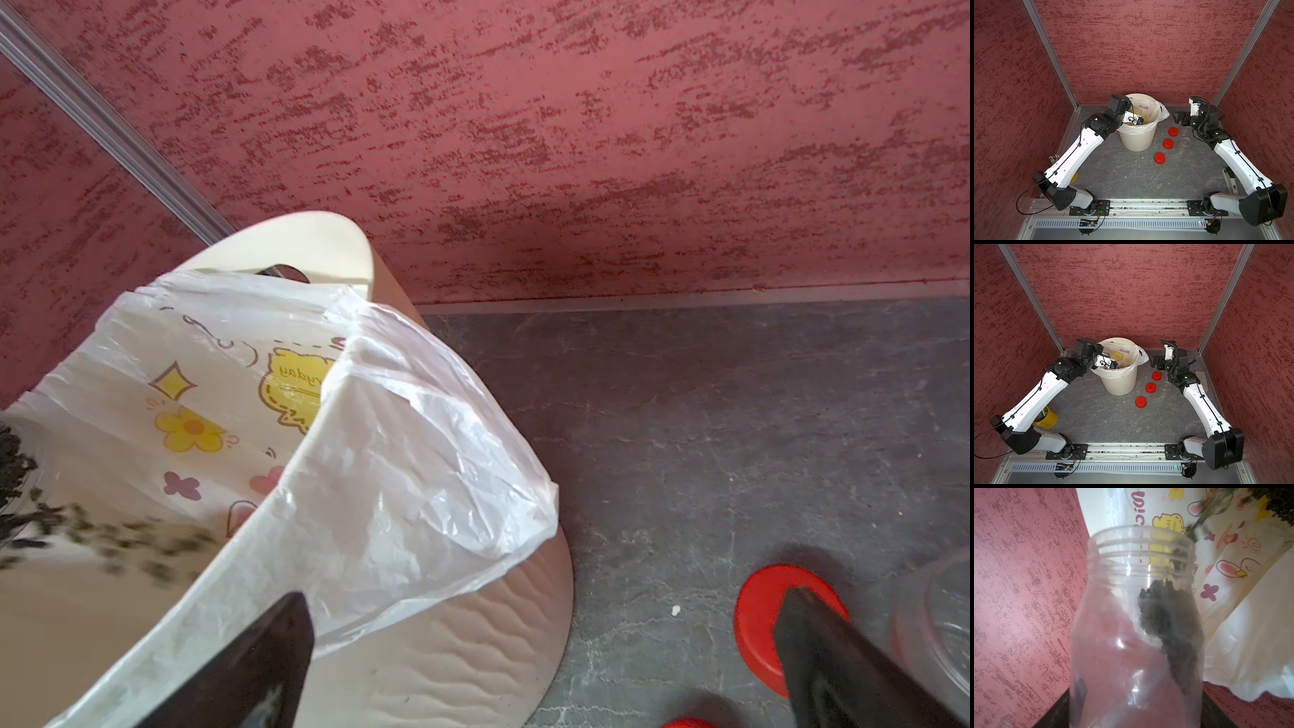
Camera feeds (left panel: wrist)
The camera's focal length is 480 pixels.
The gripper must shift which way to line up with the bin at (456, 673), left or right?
left

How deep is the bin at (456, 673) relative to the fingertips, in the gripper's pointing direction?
~90mm

